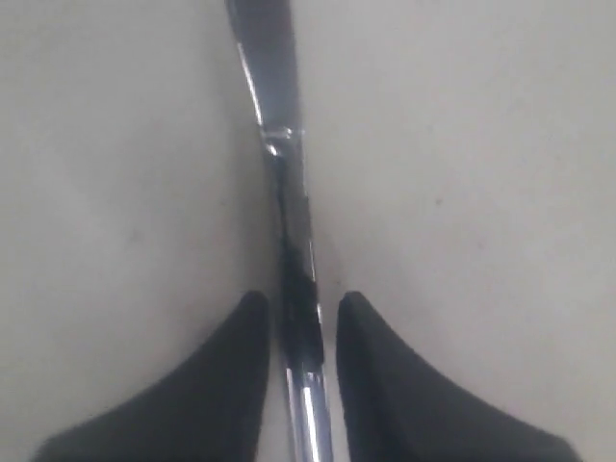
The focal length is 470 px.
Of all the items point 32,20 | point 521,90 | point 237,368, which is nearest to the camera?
point 237,368

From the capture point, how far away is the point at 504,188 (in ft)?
0.433

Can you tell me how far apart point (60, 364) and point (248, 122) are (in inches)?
2.91

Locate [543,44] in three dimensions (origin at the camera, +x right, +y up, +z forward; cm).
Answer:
(6.4, 4.5, 13.0)

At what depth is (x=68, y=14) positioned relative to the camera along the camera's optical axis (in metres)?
0.110

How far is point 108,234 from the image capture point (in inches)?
4.51

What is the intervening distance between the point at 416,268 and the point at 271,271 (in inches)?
1.55

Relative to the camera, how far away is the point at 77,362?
115mm

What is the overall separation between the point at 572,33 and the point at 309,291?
100mm

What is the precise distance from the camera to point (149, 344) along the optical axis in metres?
0.118

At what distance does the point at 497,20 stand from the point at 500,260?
0.213ft

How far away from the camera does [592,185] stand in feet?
0.447

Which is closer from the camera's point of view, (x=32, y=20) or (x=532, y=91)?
(x=32, y=20)

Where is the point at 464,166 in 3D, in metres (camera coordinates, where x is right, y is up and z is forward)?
(0.043, 0.012, 0.129)

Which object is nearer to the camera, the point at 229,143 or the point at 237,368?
the point at 237,368

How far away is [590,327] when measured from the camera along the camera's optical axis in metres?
0.140

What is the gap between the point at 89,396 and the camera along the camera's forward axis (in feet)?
0.382

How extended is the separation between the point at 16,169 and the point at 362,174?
0.271 ft

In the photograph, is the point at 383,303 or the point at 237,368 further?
the point at 383,303

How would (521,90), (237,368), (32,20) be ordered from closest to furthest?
(237,368), (32,20), (521,90)

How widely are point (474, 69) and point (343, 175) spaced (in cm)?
4.6

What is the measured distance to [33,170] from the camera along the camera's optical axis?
0.364ft

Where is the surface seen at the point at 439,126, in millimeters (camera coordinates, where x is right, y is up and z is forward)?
(35, 22, 127)
